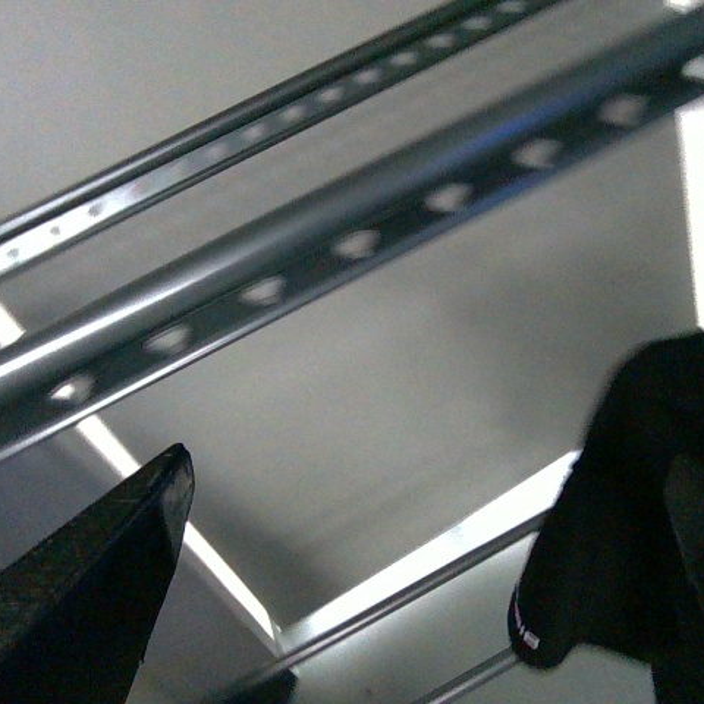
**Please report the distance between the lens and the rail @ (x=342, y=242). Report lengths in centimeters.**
30.8 cm

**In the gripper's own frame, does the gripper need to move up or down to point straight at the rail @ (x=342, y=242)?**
down

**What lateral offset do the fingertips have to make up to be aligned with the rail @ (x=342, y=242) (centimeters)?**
left by 2.4 cm

